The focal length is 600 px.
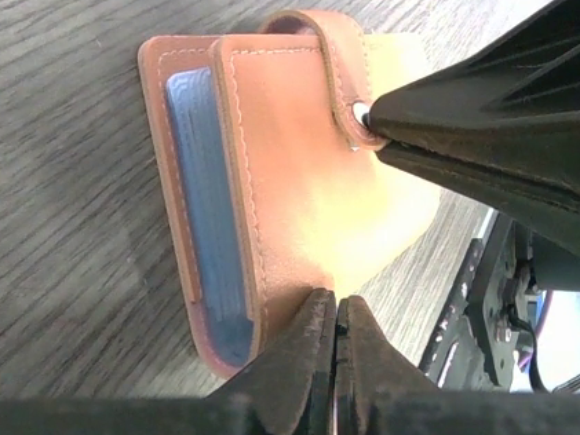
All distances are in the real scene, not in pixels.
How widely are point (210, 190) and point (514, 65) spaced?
76 mm

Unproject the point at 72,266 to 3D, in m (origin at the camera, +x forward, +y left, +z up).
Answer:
(0.114, 0.040, -0.009)

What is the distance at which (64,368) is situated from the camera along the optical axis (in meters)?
0.113

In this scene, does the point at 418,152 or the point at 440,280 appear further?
the point at 440,280

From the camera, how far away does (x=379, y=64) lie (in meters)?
0.167

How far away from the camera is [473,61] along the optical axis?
14.2 cm

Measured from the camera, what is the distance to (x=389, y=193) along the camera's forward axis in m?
0.169

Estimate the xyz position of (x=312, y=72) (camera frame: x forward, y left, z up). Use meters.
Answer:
(0.140, -0.005, 0.034)

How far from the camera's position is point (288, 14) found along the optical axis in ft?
0.498

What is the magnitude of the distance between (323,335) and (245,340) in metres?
0.030

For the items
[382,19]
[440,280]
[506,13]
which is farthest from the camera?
[506,13]

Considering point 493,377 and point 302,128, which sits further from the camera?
point 493,377

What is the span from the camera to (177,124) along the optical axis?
0.128 metres

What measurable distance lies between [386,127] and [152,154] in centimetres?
5.6

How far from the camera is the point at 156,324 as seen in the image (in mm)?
131

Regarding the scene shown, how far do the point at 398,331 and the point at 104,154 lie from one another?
0.152m

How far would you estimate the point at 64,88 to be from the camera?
114 millimetres

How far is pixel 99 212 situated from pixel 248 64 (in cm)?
4.1

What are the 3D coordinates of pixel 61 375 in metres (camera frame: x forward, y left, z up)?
(0.112, 0.041, -0.029)

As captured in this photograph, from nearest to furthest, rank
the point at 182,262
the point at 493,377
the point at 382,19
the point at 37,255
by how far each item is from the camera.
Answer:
1. the point at 37,255
2. the point at 182,262
3. the point at 382,19
4. the point at 493,377

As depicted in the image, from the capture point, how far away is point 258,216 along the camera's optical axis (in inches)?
4.85

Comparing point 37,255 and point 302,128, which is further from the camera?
point 302,128

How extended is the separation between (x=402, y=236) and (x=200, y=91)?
81mm
